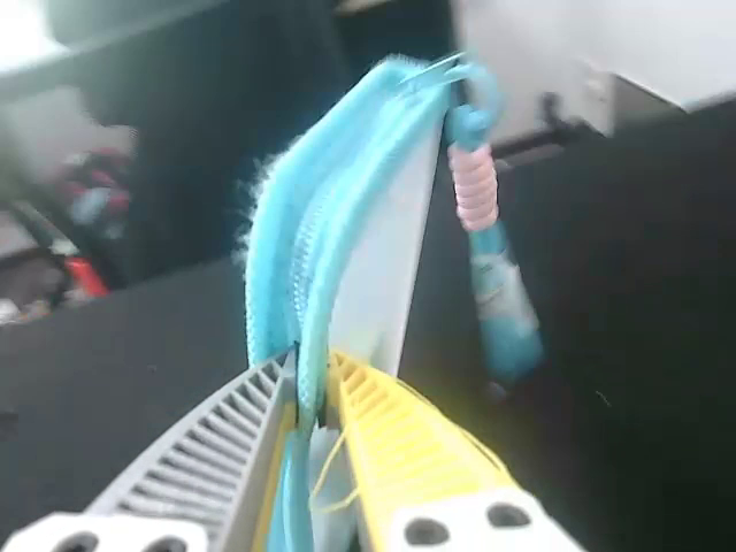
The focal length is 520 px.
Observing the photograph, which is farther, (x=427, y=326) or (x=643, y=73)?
(x=643, y=73)

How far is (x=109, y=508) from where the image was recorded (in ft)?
0.248

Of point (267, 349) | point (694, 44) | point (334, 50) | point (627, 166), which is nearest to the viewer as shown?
point (267, 349)

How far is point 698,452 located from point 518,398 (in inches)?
3.86

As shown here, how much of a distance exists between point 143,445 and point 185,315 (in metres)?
0.159

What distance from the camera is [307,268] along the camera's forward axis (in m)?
0.124

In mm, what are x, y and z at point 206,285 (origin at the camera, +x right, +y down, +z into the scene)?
(-162, 18, 568)

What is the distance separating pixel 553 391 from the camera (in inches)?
13.05

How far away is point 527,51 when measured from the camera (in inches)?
67.61

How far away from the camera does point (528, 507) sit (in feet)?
0.249

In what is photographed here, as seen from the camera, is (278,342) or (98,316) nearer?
(278,342)

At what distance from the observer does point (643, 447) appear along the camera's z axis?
28.5 centimetres

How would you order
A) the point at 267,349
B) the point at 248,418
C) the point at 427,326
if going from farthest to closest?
the point at 427,326, the point at 267,349, the point at 248,418

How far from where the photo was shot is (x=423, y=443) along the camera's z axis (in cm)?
9.2

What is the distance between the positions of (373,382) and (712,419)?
10.47 inches

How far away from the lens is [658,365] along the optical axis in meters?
0.325

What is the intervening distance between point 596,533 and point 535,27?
1754 mm

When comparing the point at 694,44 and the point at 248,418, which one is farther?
the point at 694,44

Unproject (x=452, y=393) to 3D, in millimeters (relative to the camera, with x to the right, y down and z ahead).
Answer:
(65, 84, 353)

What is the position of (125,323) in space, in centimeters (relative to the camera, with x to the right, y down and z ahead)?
(-24.1, 5.7, 55.2)

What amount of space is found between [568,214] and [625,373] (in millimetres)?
197

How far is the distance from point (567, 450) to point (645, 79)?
1622 millimetres

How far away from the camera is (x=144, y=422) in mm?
419
